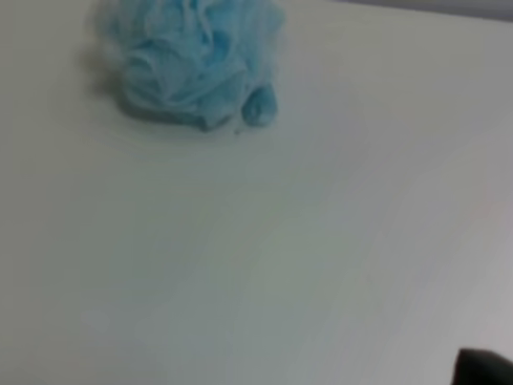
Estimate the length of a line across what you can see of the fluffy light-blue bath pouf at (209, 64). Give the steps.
Physical span ≈ 12.2 cm
Endpoints: (116, 64), (272, 64)
Apparent span = 272 - 116 = 156 px
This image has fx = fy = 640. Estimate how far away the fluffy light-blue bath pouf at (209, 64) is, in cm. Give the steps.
Distance from the camera = focal length * physical span / apparent span = 640 * 12.2 / 156 = 50.1 cm
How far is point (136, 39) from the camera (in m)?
0.47
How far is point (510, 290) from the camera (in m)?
0.43
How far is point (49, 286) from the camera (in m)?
0.44
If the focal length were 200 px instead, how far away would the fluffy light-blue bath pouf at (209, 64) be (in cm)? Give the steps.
Distance from the camera = focal length * physical span / apparent span = 200 * 12.2 / 156 = 15.6 cm
